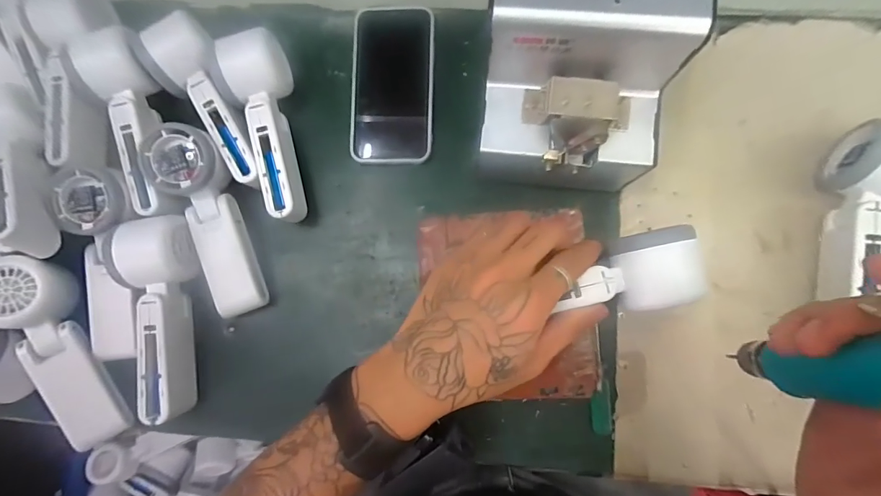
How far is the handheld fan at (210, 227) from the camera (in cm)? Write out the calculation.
Opposite edges: (161, 123), (258, 307)
Physical size parallel to the image plane ≈ 18.1 cm
Size in the image = √((258 - 161)² + (307 - 123)²) = 208 px
Focal length ≈ 420 px
Depth = focal length × physical size / size in the image = 420 × 18.1 / 208 = 36.5 cm
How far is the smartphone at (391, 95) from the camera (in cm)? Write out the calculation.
Opposite edges: (393, 7), (390, 164)
Physical size parallel to the image plane ≈ 14.4 cm
Size in the image = √((393 - 390)² + (164 - 7)²) = 157 px
Depth = focal length × physical size / size in the image = 420 × 14.4 / 157 = 38.5 cm
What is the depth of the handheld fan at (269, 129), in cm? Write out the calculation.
Opposite edges: (254, 27), (282, 220)
Physical size parallel to the image plane ≈ 17.2 cm
Size in the image = √((282 - 254)² + (220 - 27)²) = 195 px
Depth = focal length × physical size / size in the image = 420 × 17.2 / 195 = 37.0 cm
